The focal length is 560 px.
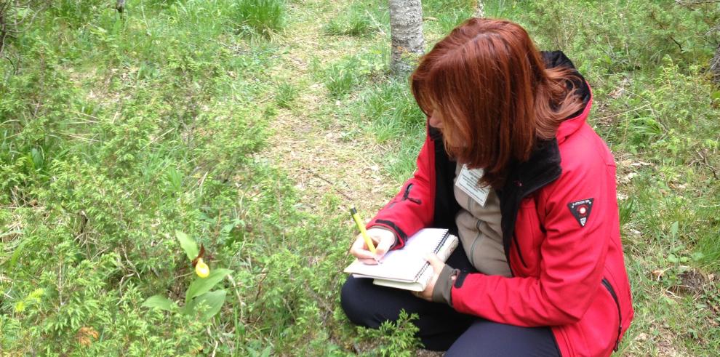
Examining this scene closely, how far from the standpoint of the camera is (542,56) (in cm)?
211

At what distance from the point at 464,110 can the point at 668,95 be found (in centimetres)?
241

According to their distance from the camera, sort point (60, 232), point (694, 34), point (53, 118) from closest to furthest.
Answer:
1. point (60, 232)
2. point (53, 118)
3. point (694, 34)

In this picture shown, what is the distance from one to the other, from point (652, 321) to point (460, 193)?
1.27 m

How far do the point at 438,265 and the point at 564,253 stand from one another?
0.50 meters

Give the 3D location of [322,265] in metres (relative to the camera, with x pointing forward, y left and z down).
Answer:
(2.38, 0.16, 0.36)

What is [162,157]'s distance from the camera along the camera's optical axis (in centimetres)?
339

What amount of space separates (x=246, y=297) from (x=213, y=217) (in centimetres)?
56

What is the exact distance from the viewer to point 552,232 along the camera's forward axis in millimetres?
1829

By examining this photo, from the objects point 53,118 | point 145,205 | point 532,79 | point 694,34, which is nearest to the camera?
point 532,79

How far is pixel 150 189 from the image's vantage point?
2.74 metres

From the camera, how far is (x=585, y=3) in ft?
17.7

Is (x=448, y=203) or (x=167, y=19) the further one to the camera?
(x=167, y=19)

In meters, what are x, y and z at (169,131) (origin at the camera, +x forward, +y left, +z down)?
(3.41, 1.15, -0.29)

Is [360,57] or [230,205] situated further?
[360,57]

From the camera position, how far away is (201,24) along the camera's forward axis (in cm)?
505

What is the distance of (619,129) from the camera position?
160 inches

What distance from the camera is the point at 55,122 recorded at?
10.8 feet

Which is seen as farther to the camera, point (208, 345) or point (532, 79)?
point (208, 345)

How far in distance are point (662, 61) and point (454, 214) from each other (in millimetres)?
3255

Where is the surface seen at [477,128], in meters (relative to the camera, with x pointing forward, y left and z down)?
(1.81, -0.38, -0.16)

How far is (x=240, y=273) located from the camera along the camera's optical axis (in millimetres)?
2311

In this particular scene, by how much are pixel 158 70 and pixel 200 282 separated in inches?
97.3
